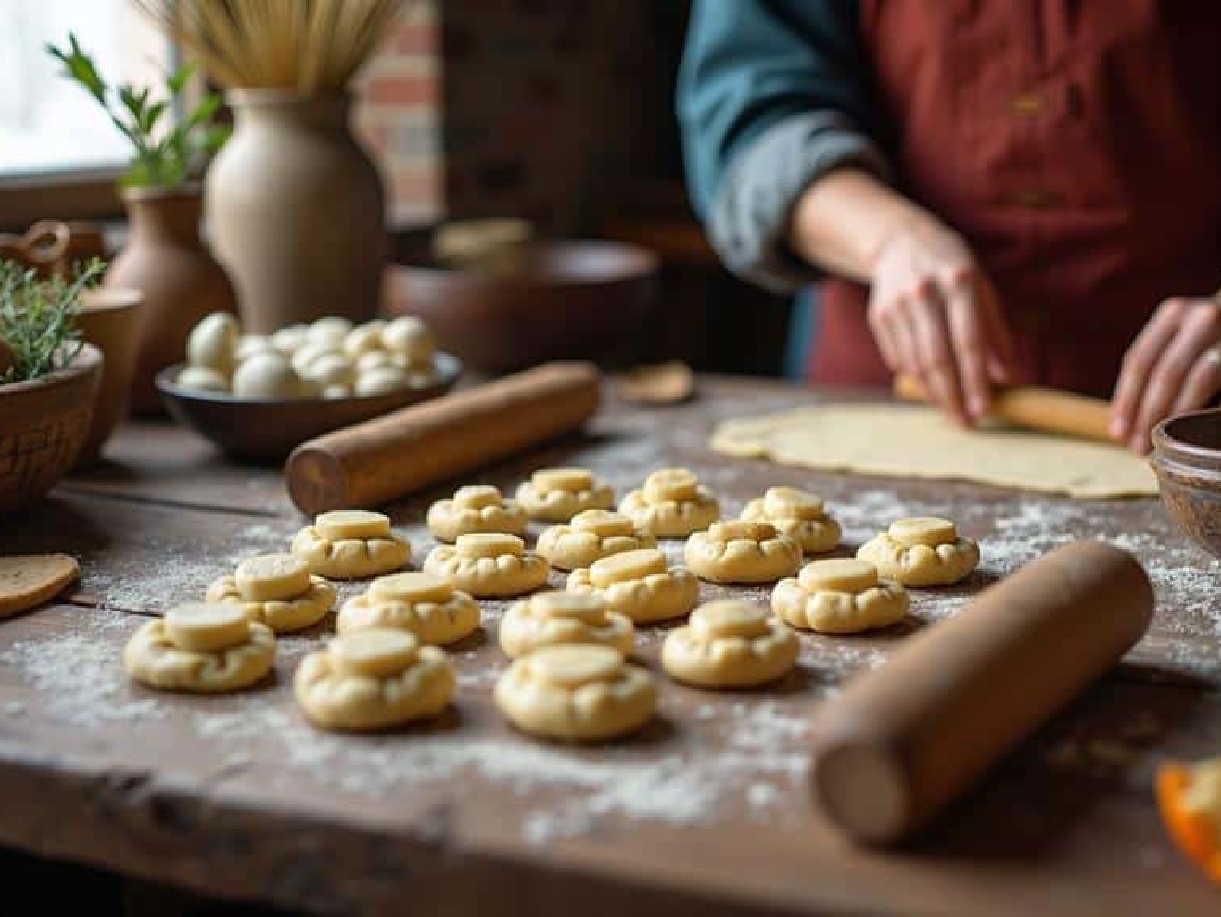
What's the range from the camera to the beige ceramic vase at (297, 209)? Maybe 1.77 m.
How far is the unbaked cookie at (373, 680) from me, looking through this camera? Approximately 1.14 m.
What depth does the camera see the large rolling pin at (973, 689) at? The depth is 1.08 m.
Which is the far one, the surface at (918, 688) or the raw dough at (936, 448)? The raw dough at (936, 448) sits farther back.
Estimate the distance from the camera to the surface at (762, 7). 1.87 m.
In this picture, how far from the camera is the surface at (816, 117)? I'd say 1.80 m.
